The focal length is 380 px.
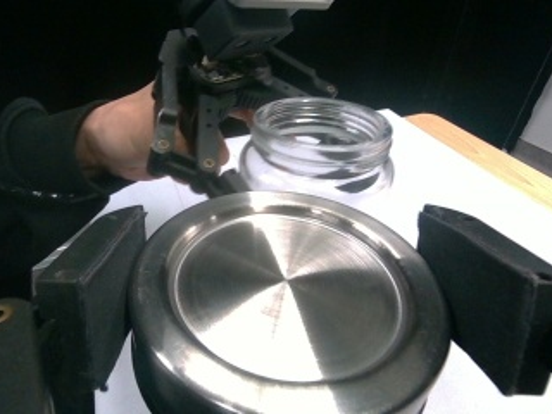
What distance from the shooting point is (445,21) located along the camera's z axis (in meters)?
1.299

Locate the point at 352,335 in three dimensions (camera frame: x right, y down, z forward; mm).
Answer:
(15, 25, 74)

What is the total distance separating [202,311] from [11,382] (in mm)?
34

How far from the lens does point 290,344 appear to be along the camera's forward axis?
7.1 centimetres

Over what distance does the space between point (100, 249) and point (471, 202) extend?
475 mm

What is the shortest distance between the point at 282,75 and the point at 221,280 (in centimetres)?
17.9

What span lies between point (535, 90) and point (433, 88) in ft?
1.828

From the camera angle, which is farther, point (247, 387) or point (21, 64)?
point (21, 64)

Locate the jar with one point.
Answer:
[321, 147]

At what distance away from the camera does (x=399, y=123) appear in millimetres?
626

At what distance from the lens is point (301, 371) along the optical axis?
0.067 meters

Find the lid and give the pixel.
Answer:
(288,299)

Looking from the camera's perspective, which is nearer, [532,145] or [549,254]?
[549,254]

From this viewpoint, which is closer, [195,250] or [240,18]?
[195,250]

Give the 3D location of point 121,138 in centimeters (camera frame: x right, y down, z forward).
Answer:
(-10.3, -4.6, 24.3)

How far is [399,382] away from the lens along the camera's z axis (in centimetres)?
6.8

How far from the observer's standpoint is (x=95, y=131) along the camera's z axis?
25.2 cm

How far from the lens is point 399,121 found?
0.629m

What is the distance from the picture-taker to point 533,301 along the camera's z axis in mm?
68
